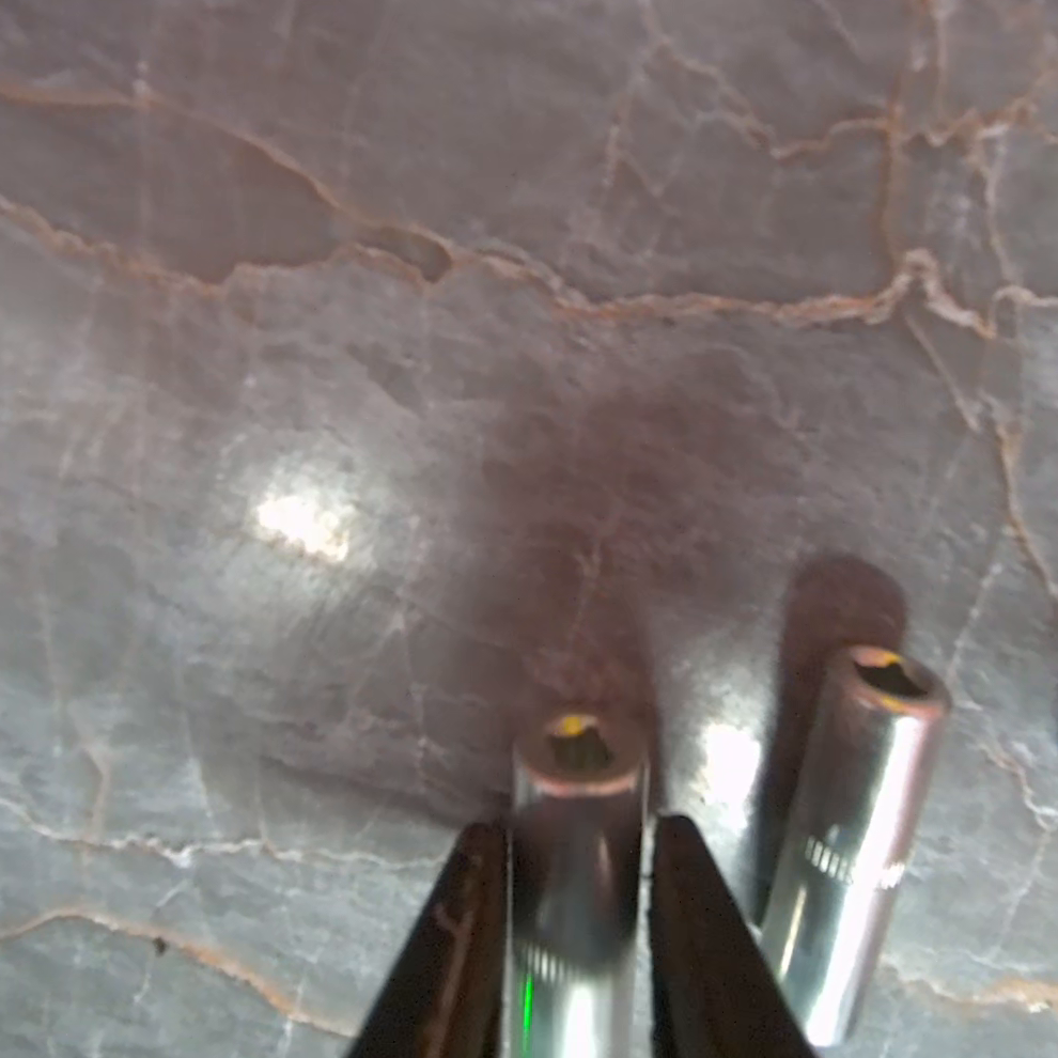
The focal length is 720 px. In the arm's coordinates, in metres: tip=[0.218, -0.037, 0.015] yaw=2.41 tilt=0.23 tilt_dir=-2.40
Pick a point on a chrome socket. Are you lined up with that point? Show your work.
Chrome socket: pixel (575, 876)
Spot straight below the gripper: (579, 855)
Gap right in the picture ≈ -0.001 m
Gap up in the picture ≈ 0.004 m
Picture right, in the arm's axes = (cos(yaw), sin(yaw)) = (cos(2.41), sin(2.41)) = (-0.744, 0.668)
Picture up, in the arm's axes = (-sin(yaw), cos(yaw)) = (-0.668, -0.744)
Move = gap right × picture right + gap up × picture up = -0.001 × (-0.744, 0.668) + 0.004 × (-0.668, -0.744) = (-0.002, -0.004) m
Goal = tip + move = (0.218, -0.037) + (-0.002, -0.004) = (0.216, -0.041) m
Distance to move = √((-0.002)² + (-0.004)²) = 0.004 m
Lined up (within 0.02 m)? 0.004 < 0.02, so yes
